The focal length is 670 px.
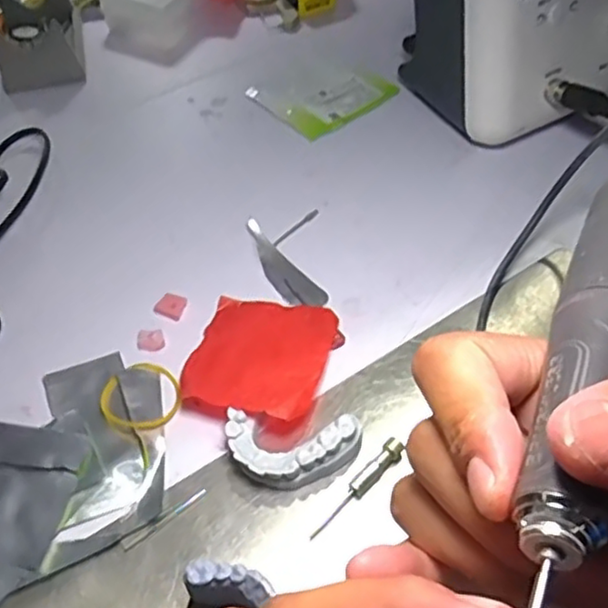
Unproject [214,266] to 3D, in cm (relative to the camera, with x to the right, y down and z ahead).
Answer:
(-5.4, -2.2, 40.5)

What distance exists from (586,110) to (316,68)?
0.215 metres

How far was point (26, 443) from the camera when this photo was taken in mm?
319

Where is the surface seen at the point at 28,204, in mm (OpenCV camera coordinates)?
(-181, -65, 437)

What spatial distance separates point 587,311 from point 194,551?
0.650 ft

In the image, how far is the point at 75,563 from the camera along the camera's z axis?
0.287 metres

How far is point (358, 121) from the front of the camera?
0.495 m

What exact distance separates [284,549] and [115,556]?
75 mm

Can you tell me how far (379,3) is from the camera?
60.2 cm

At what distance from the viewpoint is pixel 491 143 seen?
46.2 centimetres

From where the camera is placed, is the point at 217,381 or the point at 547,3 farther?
the point at 547,3

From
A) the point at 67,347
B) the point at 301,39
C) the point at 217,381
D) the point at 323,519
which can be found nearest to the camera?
the point at 323,519

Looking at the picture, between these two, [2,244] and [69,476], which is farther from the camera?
[2,244]

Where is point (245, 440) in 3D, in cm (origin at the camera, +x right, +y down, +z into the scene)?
(-2.8, 6.5, 31.5)

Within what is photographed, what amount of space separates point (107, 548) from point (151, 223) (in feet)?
0.708

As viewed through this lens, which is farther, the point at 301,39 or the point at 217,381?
the point at 301,39

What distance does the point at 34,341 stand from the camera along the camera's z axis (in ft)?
1.213

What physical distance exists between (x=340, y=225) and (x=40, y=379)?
20.3cm

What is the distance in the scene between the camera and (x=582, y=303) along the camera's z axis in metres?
0.184

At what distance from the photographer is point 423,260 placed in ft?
1.329

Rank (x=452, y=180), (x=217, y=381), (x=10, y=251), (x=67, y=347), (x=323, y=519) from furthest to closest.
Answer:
(x=452, y=180) → (x=10, y=251) → (x=67, y=347) → (x=217, y=381) → (x=323, y=519)

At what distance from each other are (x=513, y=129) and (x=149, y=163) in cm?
25.0

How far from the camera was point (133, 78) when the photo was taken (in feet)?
1.778
